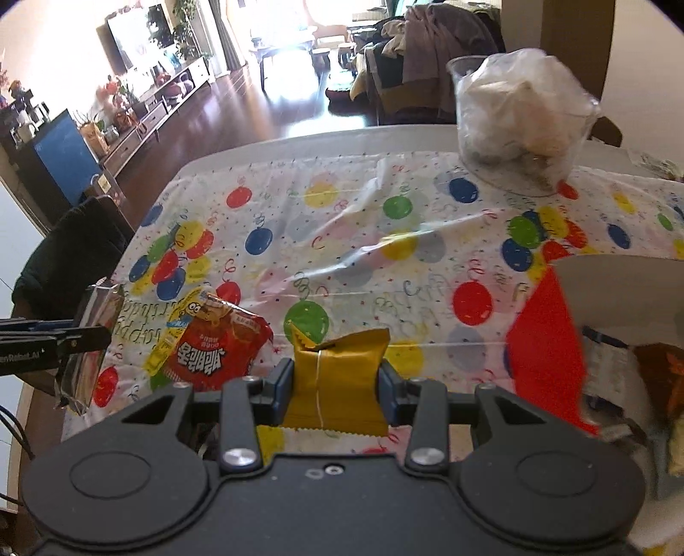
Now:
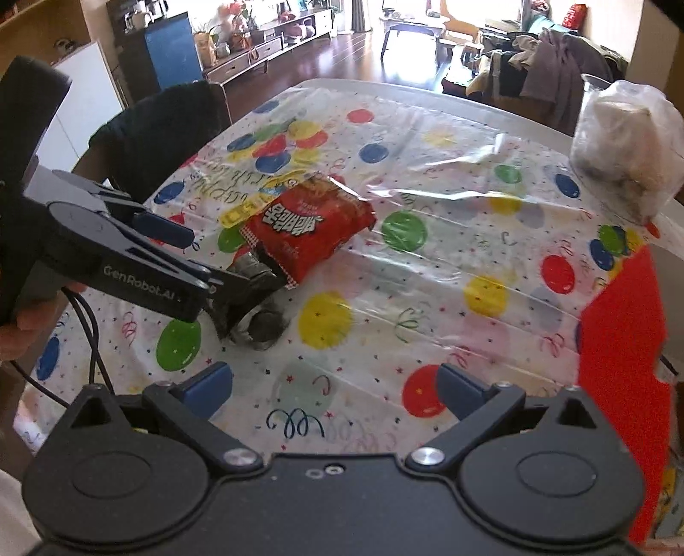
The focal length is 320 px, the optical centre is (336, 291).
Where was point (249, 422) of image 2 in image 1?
hidden
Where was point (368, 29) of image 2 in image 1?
[243, 63]
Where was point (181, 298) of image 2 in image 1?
hidden
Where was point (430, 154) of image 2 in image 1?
[314, 218]
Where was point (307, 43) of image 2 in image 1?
[189, 99]
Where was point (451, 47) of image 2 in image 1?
[326, 54]
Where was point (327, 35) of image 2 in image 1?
[206, 83]
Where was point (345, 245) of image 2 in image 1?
[256, 360]
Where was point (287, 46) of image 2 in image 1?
[171, 108]
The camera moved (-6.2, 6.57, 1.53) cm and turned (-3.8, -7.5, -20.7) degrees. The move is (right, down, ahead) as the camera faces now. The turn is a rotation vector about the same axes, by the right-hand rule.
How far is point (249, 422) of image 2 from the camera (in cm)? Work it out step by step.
Same point in image 1: hidden, so can't triangulate
Depth by eye ≈ 21.3 cm
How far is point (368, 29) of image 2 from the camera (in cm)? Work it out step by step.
Same point in image 1: (243, 63)
Lens distortion: too large to triangulate
Depth by eye ≈ 346.2 cm
